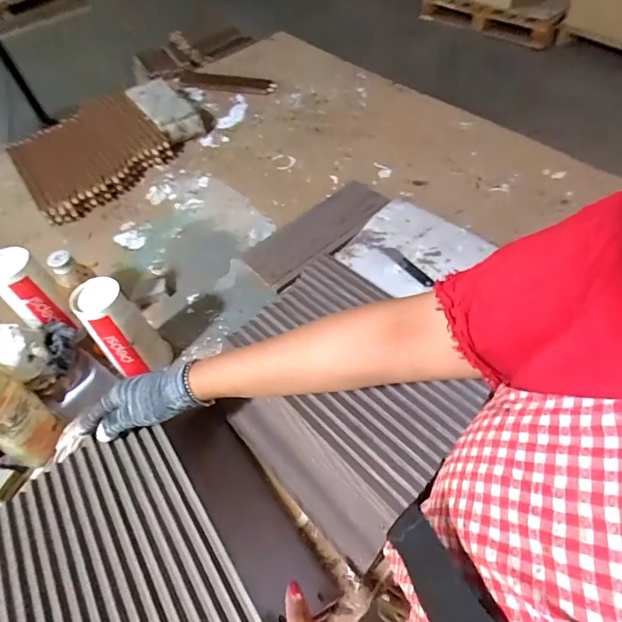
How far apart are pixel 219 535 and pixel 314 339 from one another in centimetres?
21.3

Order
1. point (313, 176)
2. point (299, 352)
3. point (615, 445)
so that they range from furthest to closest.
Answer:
point (313, 176), point (299, 352), point (615, 445)

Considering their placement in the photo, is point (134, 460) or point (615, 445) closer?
point (615, 445)

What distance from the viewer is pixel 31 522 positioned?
1.500 ft

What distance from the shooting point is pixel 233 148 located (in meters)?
1.048

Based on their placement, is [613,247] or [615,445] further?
[613,247]

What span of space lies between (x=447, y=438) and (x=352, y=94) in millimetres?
980

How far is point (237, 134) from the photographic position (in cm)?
107.9

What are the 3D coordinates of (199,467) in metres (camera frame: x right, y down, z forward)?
(-0.126, 0.176, 0.481)

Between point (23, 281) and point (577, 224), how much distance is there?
2.242 ft

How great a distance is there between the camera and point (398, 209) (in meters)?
0.705

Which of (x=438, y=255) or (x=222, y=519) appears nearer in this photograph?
(x=222, y=519)

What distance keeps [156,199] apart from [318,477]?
0.730m

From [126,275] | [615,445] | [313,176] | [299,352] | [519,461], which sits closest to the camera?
[615,445]

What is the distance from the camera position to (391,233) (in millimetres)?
663

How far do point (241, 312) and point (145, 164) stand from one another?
1.647 feet

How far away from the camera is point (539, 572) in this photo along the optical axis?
0.175m

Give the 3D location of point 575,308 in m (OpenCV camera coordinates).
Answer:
(0.138, -0.001, 0.222)

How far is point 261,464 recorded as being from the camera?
551 mm

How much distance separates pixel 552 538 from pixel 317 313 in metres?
0.431

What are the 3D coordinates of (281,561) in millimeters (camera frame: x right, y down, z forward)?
(-30, 256, 436)

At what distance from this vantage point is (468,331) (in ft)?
0.984

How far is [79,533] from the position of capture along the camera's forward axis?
452mm
